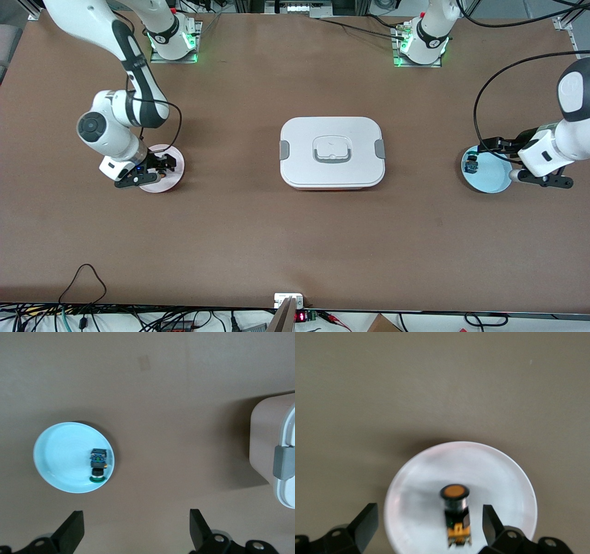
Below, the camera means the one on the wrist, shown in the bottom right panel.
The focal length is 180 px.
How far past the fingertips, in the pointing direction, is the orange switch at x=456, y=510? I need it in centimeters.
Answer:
3 centimeters.
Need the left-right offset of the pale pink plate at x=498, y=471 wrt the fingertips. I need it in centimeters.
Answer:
8 centimeters to the right.
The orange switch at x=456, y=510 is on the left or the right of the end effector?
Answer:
Right.
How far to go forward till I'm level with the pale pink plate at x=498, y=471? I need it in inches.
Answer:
2 inches.
